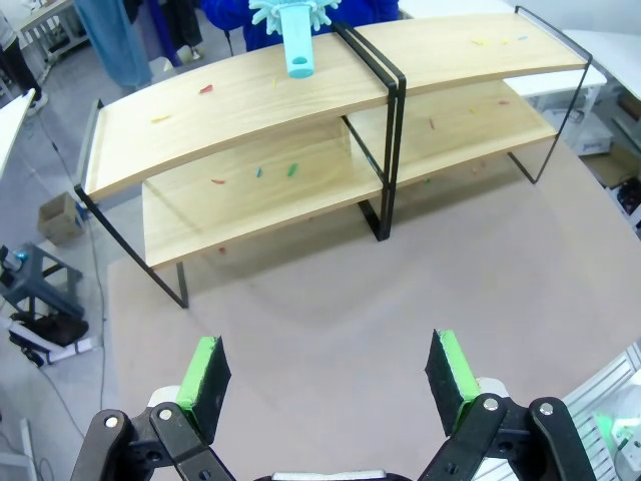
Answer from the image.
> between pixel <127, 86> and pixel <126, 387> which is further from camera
Pixel <127, 86>.
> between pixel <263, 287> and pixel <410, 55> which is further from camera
Pixel <263, 287>.
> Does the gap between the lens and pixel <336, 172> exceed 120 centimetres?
Nope.
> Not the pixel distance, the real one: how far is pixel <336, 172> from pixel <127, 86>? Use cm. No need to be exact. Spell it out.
Two hundred fifty-six centimetres.
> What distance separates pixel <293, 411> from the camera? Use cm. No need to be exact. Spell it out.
Fifty-six centimetres.
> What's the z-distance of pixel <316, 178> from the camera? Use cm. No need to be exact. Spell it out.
Fifty-nine centimetres.
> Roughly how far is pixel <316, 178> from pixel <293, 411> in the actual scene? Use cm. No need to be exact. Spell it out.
Thirty-eight centimetres.
